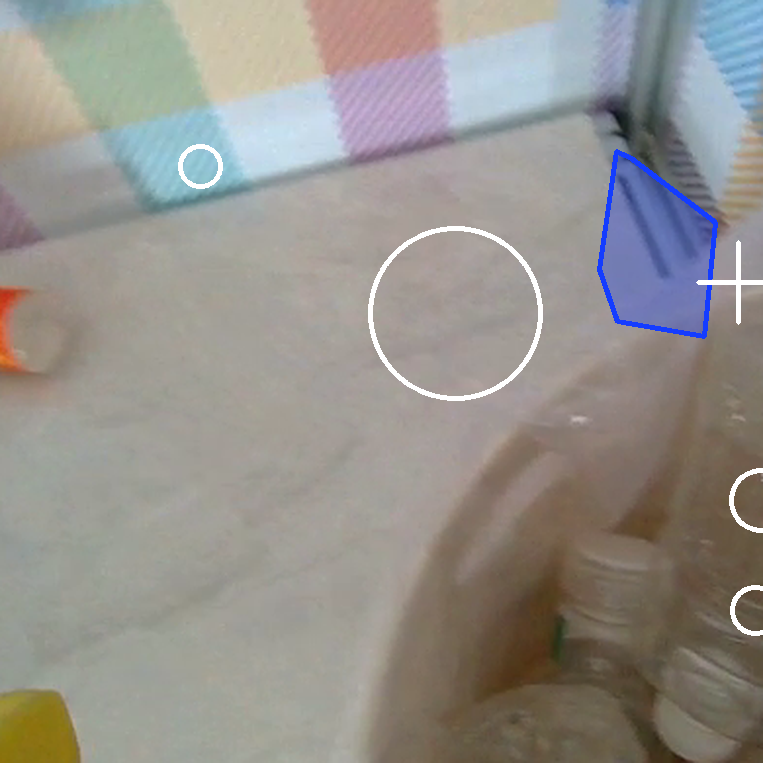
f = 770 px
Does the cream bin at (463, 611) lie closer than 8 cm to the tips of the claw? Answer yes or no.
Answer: No
